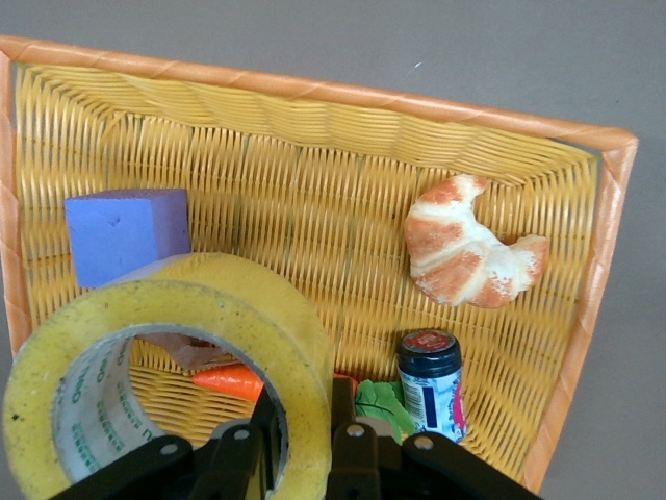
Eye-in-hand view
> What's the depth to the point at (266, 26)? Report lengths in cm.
I'd estimate 29.1 centimetres.
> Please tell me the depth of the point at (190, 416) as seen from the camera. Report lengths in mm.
I'd estimate 329 millimetres.
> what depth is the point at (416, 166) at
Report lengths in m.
The depth is 0.299 metres.
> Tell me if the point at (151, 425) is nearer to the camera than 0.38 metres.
yes
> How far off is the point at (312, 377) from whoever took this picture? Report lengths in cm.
Roughly 12.1 centimetres from the viewpoint.
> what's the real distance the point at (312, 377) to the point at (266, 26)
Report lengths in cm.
It comes to 26.7 centimetres.
